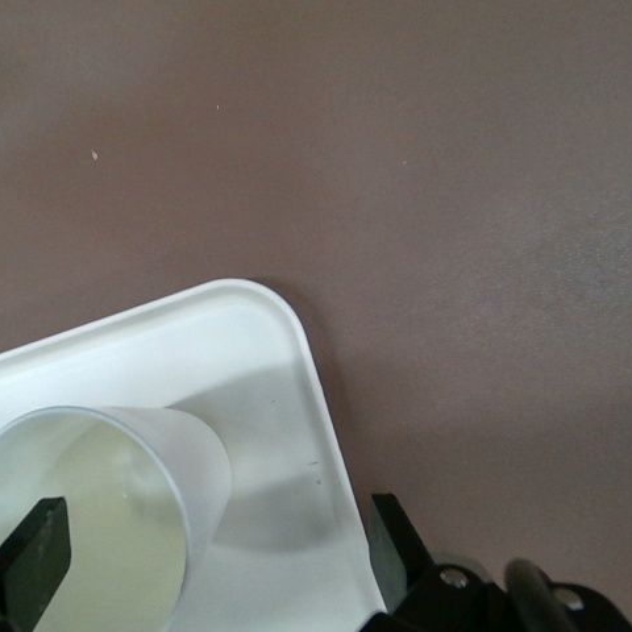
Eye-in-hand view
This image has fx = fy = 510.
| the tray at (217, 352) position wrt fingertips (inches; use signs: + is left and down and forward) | (+0.1, -1.5, +2.6) |
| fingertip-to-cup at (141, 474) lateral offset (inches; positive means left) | +1.5 |
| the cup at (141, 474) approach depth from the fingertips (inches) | 2.3 |
